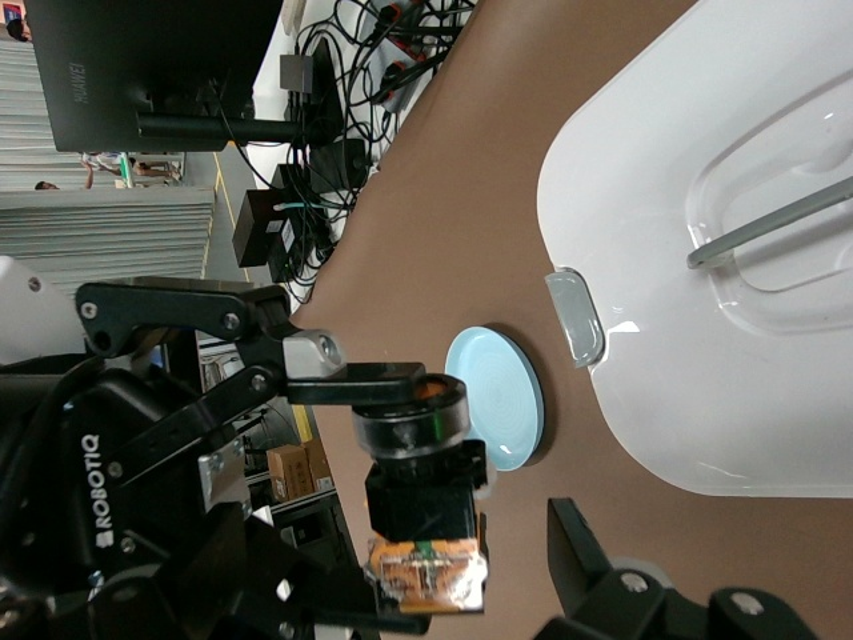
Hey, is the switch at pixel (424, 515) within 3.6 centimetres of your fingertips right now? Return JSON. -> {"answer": true}
